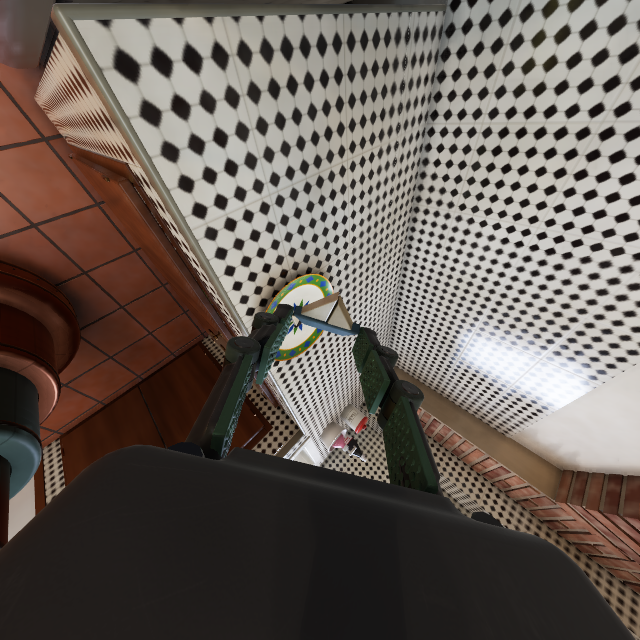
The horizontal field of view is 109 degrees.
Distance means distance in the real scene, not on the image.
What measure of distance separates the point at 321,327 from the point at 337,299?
3.9 cm

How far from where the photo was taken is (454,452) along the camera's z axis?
4.080ft

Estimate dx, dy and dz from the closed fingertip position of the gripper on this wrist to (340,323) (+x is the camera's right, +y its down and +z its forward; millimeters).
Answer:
(13, -12, 7)

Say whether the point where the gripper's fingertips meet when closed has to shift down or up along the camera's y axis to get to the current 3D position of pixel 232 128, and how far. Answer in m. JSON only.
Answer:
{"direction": "up", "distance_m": 0.265}

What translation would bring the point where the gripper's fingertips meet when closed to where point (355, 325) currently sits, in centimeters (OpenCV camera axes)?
(2.7, -1.1, 1.6)

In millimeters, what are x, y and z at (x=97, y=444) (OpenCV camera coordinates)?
(-1055, 590, 1066)

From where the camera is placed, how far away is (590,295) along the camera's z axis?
56.5cm

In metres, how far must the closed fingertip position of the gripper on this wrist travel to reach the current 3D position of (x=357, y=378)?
1.073

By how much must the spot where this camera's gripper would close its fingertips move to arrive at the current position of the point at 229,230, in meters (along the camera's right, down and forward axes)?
(-0.144, -0.155, 0.182)

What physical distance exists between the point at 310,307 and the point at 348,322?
0.032 m

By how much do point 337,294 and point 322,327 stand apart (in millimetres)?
38

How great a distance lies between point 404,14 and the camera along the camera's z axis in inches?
15.60

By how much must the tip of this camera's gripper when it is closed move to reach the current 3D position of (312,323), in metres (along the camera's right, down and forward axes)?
(-0.009, -0.012, 0.012)

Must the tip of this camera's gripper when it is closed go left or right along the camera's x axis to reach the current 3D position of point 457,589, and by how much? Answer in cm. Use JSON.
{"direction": "right", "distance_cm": 1.8}

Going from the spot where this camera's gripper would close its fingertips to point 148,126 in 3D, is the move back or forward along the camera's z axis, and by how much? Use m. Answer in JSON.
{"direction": "forward", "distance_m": 0.070}

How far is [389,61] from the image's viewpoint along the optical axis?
419 mm

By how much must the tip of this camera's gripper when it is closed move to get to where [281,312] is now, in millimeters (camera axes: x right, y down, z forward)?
(-30, -21, -9)

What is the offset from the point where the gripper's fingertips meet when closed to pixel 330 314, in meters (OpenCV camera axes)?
(0.006, -0.019, 0.005)

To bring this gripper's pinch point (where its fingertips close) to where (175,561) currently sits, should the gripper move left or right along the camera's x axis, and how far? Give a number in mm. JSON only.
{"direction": "left", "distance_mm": 20}

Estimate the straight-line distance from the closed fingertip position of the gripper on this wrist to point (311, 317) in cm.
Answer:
2.2
